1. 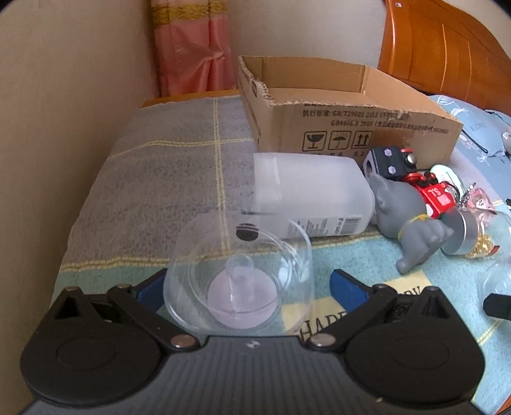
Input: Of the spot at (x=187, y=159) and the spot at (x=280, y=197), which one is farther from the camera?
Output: It would be the spot at (x=187, y=159).
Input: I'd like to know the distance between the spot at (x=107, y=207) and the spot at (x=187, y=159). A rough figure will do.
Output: Close to 4 in.
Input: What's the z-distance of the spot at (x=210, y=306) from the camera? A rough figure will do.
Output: Its depth is about 5 in.
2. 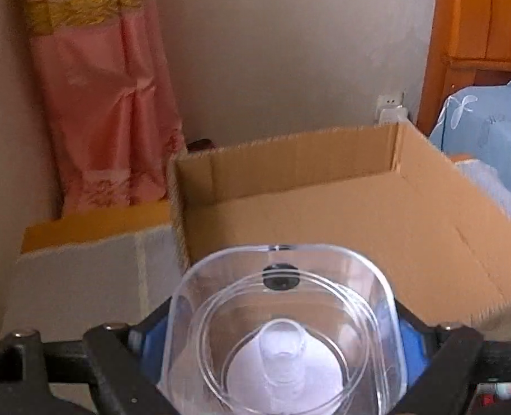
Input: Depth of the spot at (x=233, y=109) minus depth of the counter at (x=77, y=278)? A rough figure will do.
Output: It's 28 in deeper.
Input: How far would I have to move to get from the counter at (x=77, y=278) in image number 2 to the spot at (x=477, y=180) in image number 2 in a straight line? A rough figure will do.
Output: Around 18 in, point to point.
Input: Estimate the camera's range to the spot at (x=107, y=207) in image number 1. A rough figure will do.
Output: Its depth is about 7 in.
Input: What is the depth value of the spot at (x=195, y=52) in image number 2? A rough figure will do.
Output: Somewhere near 38 in.
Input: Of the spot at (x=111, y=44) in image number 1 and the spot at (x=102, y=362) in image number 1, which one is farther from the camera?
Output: The spot at (x=111, y=44) in image number 1 is more distant.
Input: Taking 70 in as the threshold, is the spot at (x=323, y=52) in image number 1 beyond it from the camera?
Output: no
